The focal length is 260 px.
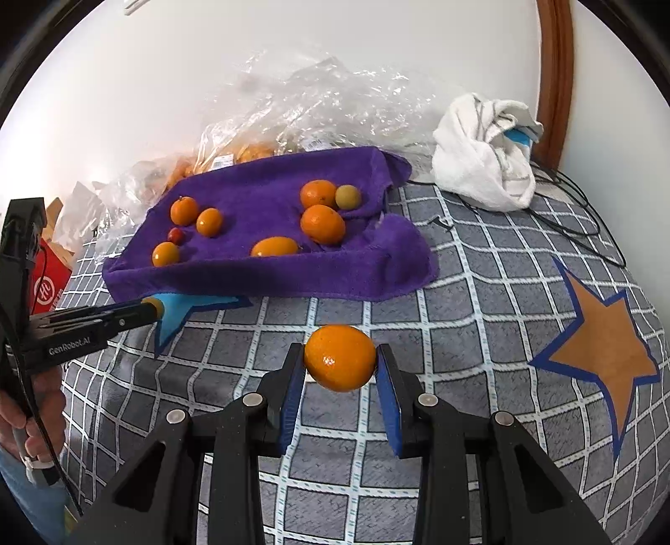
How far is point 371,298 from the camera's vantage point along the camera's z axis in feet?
0.66

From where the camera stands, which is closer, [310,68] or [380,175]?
[380,175]

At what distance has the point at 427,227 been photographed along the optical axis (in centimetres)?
24.4

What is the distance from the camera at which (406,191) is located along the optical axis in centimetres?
28.4

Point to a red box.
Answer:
(48, 281)

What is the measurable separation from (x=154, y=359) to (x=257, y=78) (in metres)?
0.47

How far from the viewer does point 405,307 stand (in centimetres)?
19.2

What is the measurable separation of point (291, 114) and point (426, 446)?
1.568ft

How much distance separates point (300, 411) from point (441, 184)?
267 mm

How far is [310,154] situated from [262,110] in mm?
176

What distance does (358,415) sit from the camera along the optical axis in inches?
5.80

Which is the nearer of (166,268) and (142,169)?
(166,268)

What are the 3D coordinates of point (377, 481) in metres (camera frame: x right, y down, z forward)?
(0.021, 0.112, 0.116)

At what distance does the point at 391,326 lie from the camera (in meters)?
0.18

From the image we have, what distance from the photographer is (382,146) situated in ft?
1.16

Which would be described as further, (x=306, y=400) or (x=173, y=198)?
(x=173, y=198)

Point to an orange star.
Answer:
(599, 352)

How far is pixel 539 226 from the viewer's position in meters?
0.23

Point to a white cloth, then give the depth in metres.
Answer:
(482, 155), 0.215 metres

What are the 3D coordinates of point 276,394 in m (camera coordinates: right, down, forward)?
(-0.021, 0.037, 0.081)
